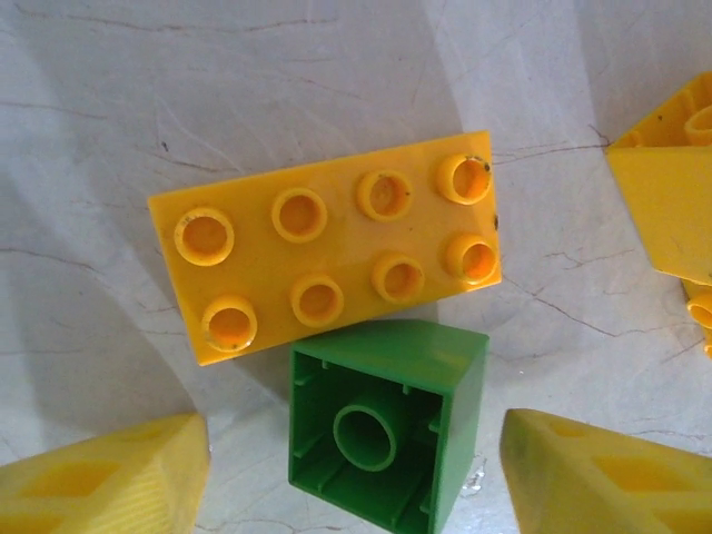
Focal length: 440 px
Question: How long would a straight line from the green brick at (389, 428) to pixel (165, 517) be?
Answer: Approximately 4.1 centimetres.

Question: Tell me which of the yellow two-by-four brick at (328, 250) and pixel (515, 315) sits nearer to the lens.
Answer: the yellow two-by-four brick at (328, 250)

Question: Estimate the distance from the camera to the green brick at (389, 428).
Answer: Roughly 7.7 centimetres.

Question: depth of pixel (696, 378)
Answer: That's 13.1 centimetres.

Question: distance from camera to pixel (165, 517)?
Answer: Somewhere near 7.3 centimetres.

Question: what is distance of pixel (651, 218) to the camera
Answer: Depth: 10.4 centimetres.

